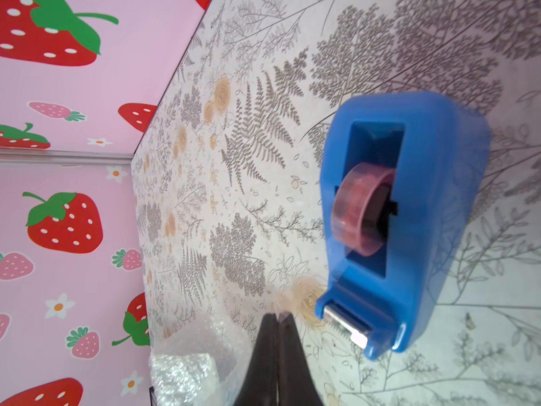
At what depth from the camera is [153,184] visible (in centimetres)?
57.2

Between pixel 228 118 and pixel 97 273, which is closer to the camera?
pixel 228 118

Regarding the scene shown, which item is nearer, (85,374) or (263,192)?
(263,192)

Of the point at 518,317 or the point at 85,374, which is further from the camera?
the point at 85,374

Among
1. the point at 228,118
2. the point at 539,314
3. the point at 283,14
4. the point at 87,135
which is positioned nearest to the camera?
the point at 539,314

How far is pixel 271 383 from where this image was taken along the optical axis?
0.06 metres

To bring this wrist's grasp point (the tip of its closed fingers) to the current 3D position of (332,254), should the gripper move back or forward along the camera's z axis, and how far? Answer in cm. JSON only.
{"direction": "forward", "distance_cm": 3.6}

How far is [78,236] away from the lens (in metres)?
0.72

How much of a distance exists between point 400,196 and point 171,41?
449mm

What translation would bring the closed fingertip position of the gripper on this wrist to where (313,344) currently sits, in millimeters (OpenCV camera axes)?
(34, 62, 97)

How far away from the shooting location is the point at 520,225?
0.310ft

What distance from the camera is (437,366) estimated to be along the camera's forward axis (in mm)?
123

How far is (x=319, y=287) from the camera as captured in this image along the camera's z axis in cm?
18.3

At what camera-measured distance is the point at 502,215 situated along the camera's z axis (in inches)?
3.87

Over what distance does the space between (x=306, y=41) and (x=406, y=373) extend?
22.4 cm

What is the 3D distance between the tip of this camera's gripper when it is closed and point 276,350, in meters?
0.02

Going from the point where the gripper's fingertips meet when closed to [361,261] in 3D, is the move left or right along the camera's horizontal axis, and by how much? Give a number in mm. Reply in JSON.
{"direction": "right", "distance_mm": 44}

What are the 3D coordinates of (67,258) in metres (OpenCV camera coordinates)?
(-0.607, 0.155, 0.699)

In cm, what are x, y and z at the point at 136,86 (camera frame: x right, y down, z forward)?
(-28.3, -22.9, 48.4)

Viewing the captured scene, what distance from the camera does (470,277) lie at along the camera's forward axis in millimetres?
109

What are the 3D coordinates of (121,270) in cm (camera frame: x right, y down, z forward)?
(-49.8, 20.8, 77.6)

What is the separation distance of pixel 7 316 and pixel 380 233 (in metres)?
0.93

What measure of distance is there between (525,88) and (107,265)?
3.114 ft

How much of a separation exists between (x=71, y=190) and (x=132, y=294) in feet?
1.20

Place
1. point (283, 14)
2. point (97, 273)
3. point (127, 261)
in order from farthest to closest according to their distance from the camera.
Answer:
point (127, 261), point (97, 273), point (283, 14)

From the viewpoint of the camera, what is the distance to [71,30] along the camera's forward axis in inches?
13.54

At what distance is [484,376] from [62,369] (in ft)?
3.11
